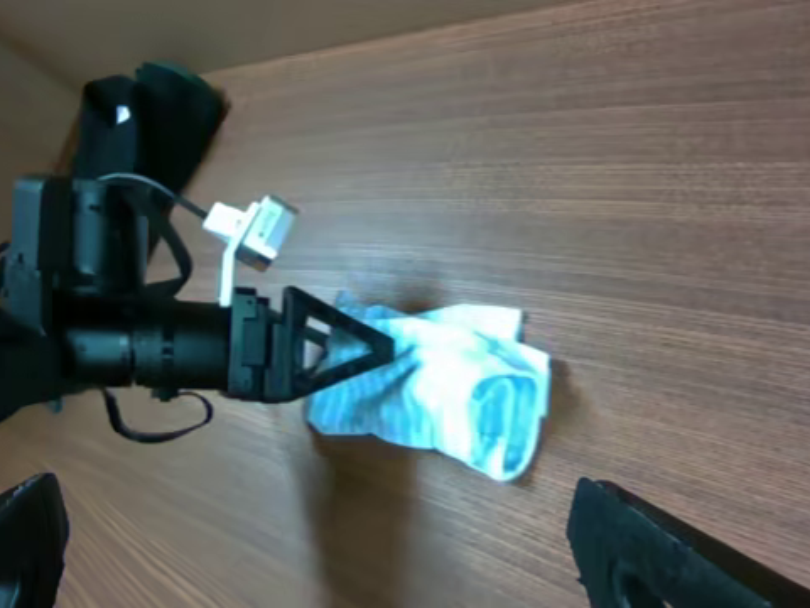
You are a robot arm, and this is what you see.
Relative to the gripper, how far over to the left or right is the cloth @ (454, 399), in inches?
Right 2.8 in.

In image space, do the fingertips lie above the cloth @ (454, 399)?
No.

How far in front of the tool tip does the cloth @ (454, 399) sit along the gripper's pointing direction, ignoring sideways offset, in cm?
19.9 cm.

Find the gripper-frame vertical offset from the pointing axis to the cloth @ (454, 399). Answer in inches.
Down 4.5 in.

